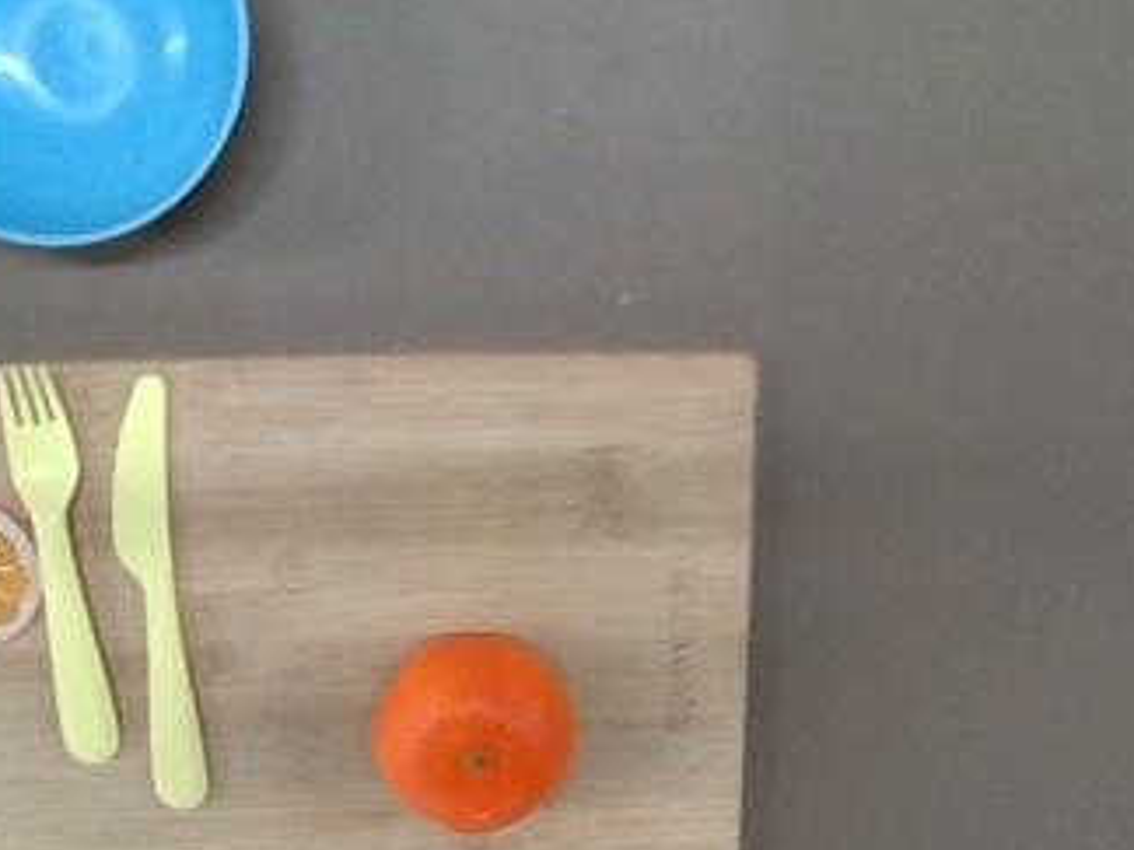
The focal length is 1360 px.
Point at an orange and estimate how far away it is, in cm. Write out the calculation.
Position in the image: (477, 729)
Edges: (406, 801), (547, 660)
Size in pixels = sqrt((547 - 406)^2 + (801 - 660)^2) = 199 px
Real size ≈ 7.4 cm
Distance = focal length * real size / size in pixels = 1360 * 7.4 / 199 = 50.6 cm
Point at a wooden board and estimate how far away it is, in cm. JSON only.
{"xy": [369, 505], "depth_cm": 52.2}
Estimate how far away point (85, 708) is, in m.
0.54
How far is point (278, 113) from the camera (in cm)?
49.5
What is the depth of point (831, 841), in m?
0.58
